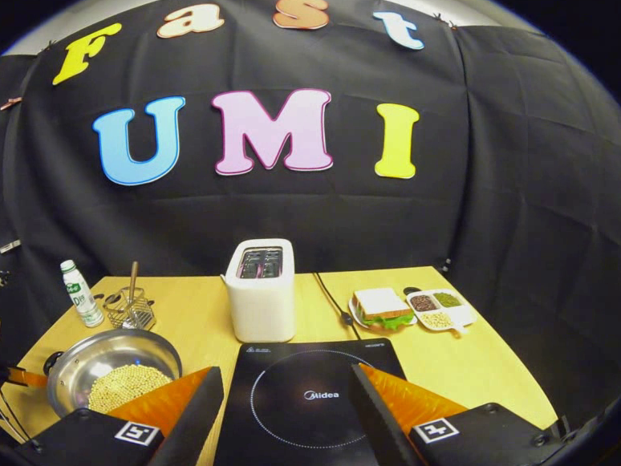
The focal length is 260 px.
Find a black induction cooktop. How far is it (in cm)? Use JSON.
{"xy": [271, 434], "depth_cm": 26.4}
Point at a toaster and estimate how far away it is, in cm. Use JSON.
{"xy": [261, 269], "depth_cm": 50.0}
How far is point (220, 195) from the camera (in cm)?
77.6
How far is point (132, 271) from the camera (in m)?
0.540
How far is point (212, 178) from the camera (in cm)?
74.9
